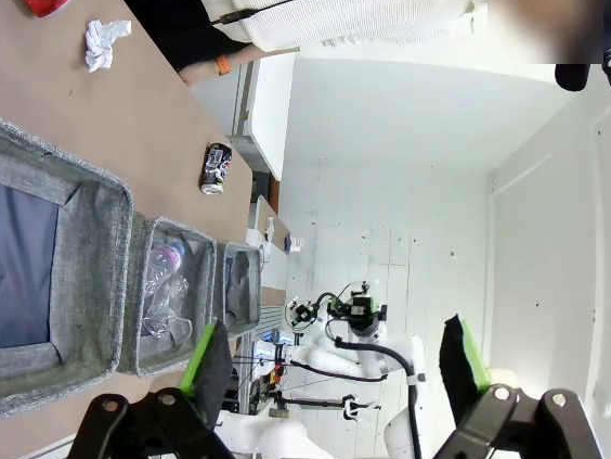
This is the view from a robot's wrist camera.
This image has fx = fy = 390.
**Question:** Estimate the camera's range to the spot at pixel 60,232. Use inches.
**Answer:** 15.7 inches

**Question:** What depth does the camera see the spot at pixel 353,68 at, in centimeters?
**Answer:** 243.6 centimeters

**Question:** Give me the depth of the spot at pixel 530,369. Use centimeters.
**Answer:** 255.0 centimeters

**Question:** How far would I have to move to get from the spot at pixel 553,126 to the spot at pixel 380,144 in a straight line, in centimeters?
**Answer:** 156.8 centimeters

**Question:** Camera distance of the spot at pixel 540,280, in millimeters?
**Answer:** 2602 millimeters

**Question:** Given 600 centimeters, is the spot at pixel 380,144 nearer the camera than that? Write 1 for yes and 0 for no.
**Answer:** 1

